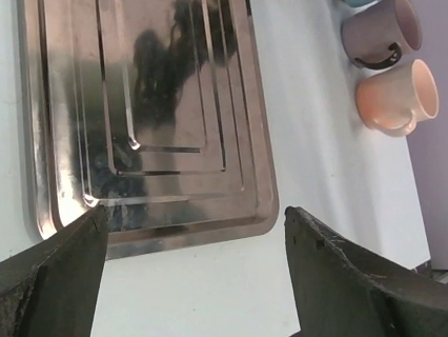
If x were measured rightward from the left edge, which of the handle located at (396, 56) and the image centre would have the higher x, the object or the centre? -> The object
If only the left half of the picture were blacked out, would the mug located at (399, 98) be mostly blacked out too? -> No
